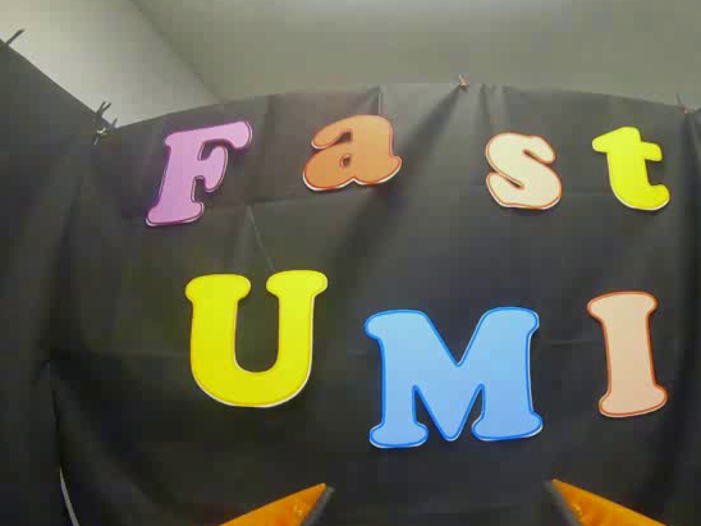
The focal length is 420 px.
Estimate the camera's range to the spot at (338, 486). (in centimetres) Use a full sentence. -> Measured from the camera, the spot at (338, 486) is 74.1 centimeters away.
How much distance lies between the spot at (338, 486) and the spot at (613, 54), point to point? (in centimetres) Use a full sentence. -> Between the spot at (338, 486) and the spot at (613, 54), the distance is 246.3 centimeters.
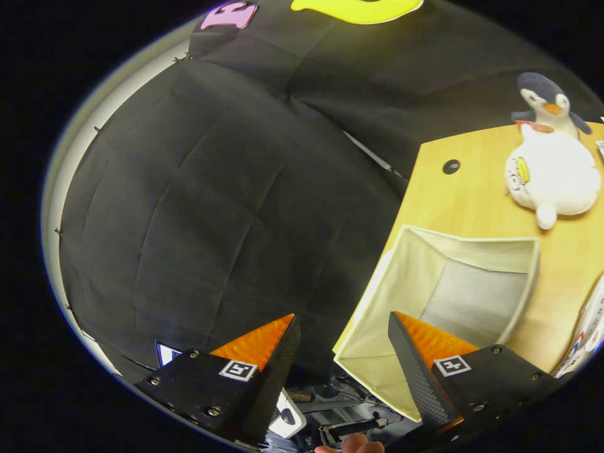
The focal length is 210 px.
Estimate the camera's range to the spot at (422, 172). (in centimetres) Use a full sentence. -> Measured from the camera, the spot at (422, 172) is 52.7 centimeters away.
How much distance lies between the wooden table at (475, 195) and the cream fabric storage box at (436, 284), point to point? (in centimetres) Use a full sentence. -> Between the wooden table at (475, 195) and the cream fabric storage box at (436, 284), the distance is 24.2 centimeters.
